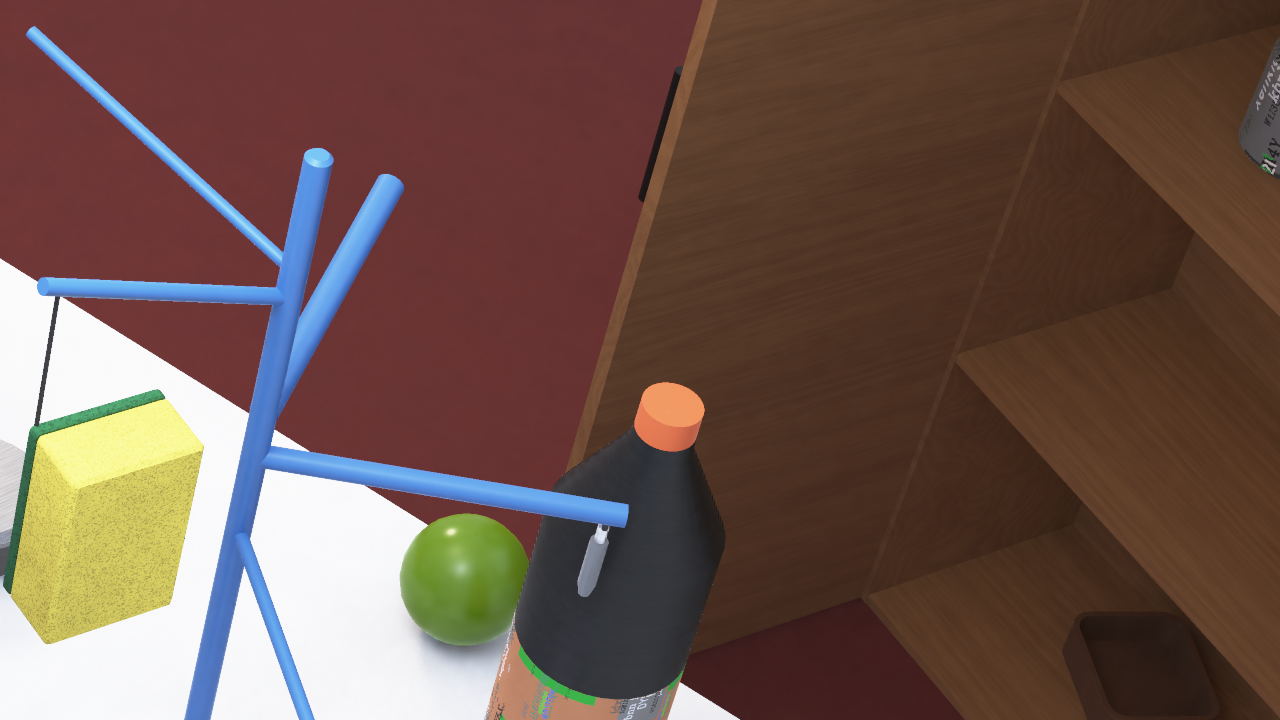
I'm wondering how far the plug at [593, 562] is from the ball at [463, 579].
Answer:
Around 26 centimeters, point to point.
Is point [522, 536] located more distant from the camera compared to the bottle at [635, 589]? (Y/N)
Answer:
Y.
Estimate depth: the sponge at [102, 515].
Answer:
It's 165 centimeters away.
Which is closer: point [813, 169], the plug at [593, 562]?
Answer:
The plug at [593, 562] is nearer.
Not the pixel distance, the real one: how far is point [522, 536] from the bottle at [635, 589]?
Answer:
142 centimeters or so.
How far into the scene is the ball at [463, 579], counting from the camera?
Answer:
Estimated at 205 centimeters.
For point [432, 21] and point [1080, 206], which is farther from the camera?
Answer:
It would be point [432, 21].
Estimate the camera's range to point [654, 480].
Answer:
181 centimeters.
